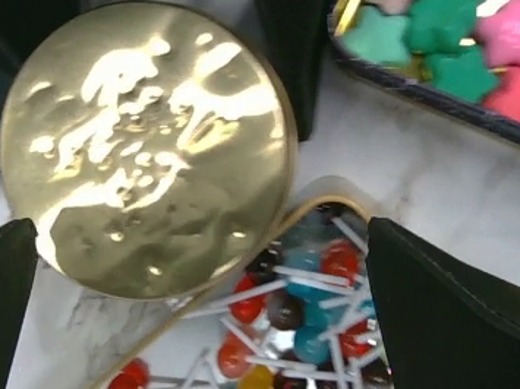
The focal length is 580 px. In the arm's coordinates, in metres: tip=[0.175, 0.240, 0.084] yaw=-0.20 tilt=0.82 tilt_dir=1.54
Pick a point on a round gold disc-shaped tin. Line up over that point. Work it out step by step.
Round gold disc-shaped tin: pixel (145, 148)
Going straight down, the gripper lands at: (201, 231)
Offset right in the picture ≈ -0.015 m
Offset up in the picture ≈ 0.023 m
Picture right, in the arm's axes = (cos(yaw), sin(yaw)) = (cos(-0.20), sin(-0.20)) = (0.980, -0.199)
Picture up, in the arm's axes = (-sin(yaw), cos(yaw)) = (0.199, 0.980)
Move = offset right × picture right + offset up × picture up = -0.015 × (0.980, -0.199) + 0.023 × (0.199, 0.980) = (-0.010, 0.026) m
Target = tip + move = (0.175, 0.240) + (-0.010, 0.026) = (0.165, 0.266) m
Distance to move = √((-0.010)² + 0.026²) = 0.028 m
Lined up to begin with (within 0.02 m)? 0.028 ≥ 0.02, so no
